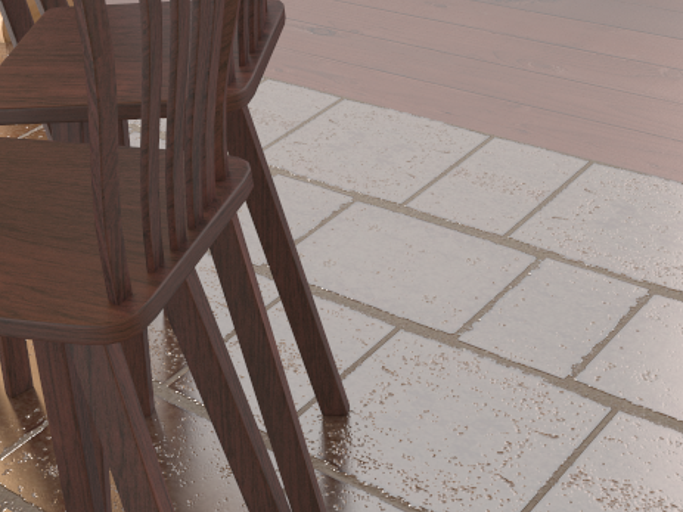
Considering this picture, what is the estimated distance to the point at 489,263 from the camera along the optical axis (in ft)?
9.73

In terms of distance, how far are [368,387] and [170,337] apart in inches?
19.2

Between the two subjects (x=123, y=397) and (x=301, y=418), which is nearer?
(x=123, y=397)

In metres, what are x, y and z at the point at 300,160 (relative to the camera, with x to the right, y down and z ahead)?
(-0.11, -0.26, 3.49)

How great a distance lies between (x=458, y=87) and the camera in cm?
375

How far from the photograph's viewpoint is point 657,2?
4.12 m

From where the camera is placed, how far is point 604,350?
2654mm

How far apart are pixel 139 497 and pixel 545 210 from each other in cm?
172

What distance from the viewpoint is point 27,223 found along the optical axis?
5.28 ft

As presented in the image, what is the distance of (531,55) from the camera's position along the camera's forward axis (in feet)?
12.7

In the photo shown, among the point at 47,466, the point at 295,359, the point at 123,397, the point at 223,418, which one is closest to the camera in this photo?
the point at 123,397

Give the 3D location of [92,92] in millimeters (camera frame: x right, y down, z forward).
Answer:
(-238, -156, 1246)

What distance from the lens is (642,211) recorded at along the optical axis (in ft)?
10.1

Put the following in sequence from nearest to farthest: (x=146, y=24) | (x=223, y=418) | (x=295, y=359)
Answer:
(x=146, y=24) → (x=223, y=418) → (x=295, y=359)

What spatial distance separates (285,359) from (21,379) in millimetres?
548

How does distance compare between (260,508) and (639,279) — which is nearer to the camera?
(260,508)

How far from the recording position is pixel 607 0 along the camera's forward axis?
417cm

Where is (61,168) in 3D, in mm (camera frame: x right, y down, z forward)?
(-368, -115, 1723)

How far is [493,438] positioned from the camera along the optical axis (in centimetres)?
247

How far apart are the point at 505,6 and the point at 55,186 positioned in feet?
9.15

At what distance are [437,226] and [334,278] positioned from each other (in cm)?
31

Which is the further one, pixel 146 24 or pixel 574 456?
pixel 574 456

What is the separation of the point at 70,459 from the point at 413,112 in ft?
6.16
